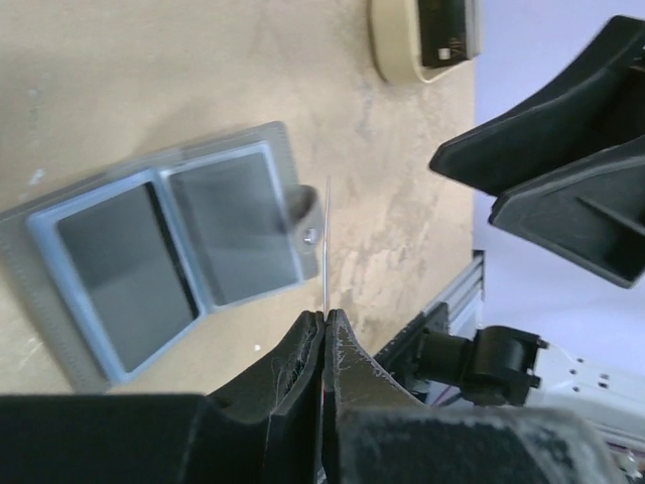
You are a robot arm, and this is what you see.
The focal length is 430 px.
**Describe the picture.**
A dark gripper holds a thin, needle-like object over a worn beige surface, near an open grey item with two blue-edged panels.

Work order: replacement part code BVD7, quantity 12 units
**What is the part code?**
BVD7

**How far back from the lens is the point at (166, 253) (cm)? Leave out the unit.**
23.7

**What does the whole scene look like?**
A worn beige surface holds an open grey item with two framed panels, and a cream-coloured item with a dark top sits near the upper edge. Dark gripper jaws pinch a thin, upright object at the bottom, and another pair of black jaws reaches in from the right. White and black mechanical parts are visible at the lower right against a pale lavender background.

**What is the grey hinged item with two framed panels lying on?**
A worn beige surface

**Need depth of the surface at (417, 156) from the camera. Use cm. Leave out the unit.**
52.7

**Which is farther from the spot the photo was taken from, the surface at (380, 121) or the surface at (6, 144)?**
surface at (380, 121)

